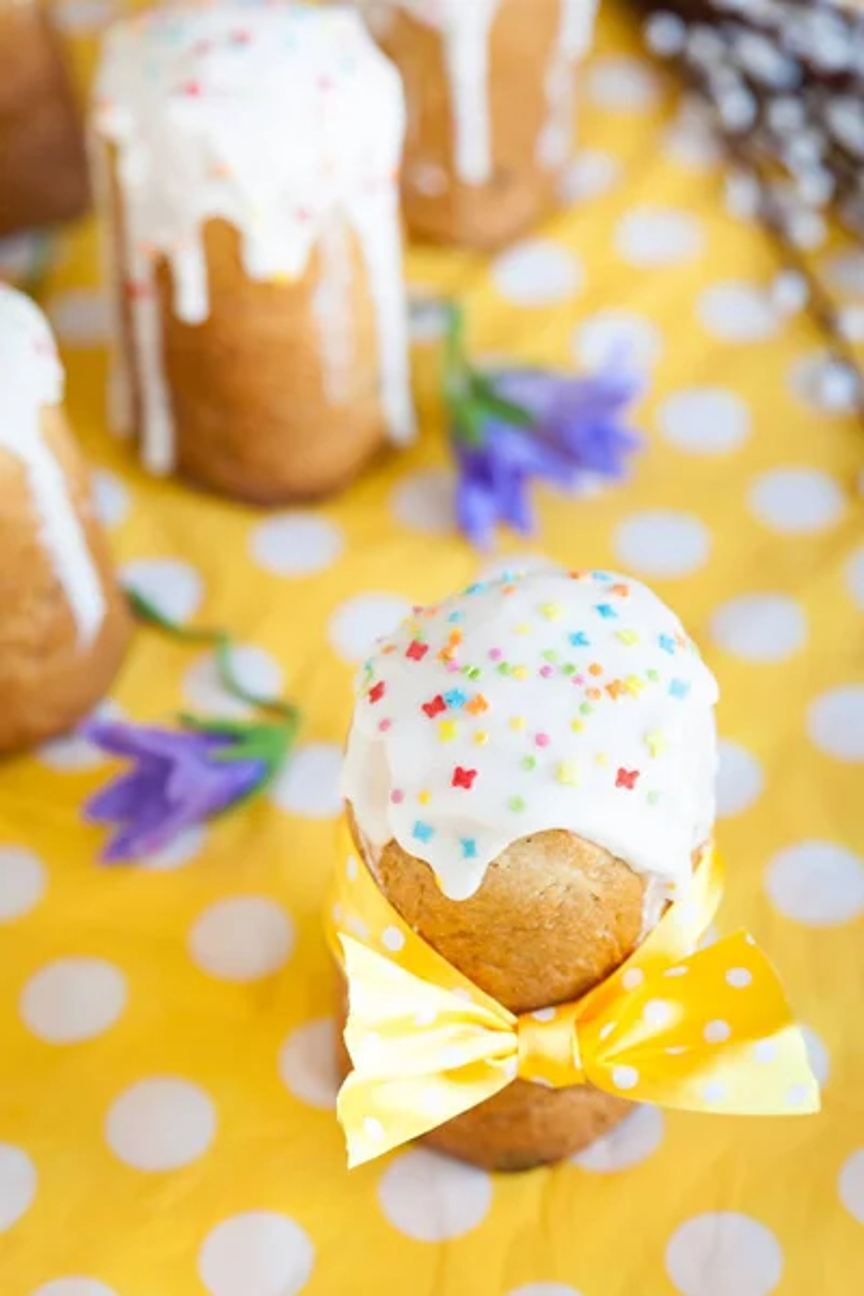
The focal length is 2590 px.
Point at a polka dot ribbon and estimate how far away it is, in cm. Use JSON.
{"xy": [562, 1046], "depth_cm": 47.8}
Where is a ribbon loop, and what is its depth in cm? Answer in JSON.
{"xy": [549, 1048], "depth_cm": 47.8}
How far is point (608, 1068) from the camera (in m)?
0.479
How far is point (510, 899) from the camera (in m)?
0.467
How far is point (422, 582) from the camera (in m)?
0.640
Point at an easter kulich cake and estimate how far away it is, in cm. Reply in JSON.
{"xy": [534, 806], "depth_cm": 45.9}
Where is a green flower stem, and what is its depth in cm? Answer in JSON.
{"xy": [221, 662], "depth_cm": 61.6}
